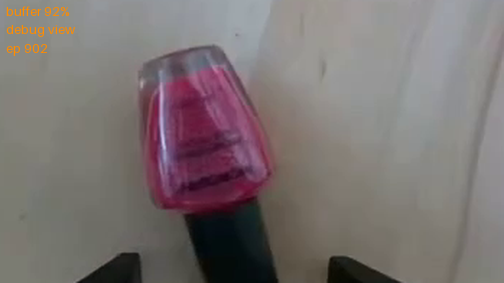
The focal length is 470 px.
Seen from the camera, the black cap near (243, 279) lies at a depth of 3.8 inches.
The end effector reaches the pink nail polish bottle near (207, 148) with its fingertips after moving 0.3 inches left, 1.3 inches up and 0.4 inches back.
